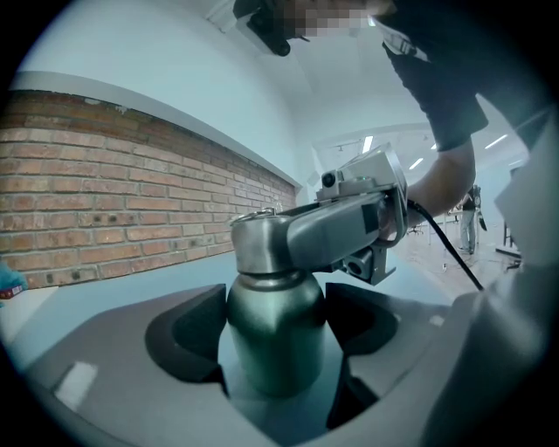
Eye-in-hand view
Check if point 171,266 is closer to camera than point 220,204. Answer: Yes.
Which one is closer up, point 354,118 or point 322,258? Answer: point 322,258
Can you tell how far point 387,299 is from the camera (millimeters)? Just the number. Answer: 63
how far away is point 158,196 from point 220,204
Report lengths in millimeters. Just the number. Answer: 330
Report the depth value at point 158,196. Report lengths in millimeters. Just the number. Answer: 416
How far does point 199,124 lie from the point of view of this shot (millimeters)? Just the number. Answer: 473
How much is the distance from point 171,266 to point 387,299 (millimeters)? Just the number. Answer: 636
